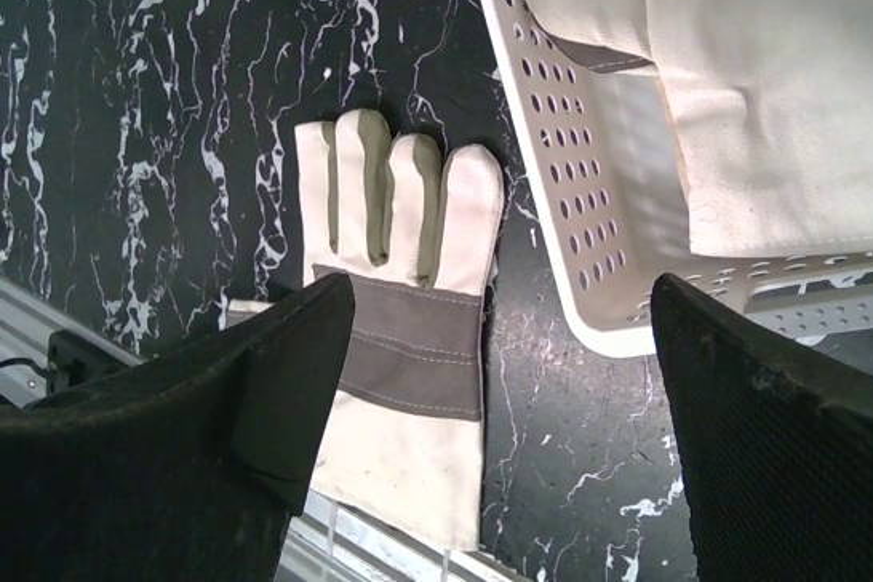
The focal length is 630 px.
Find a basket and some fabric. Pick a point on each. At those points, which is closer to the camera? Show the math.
Basket: pixel (595, 135), depth ≈ 30.0 cm
Fabric: pixel (395, 218), depth ≈ 36.6 cm
Compare the depths: 30.0 < 36.6
Answer: basket
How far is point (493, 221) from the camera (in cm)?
34.4
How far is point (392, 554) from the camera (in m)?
0.41
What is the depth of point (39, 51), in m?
0.52
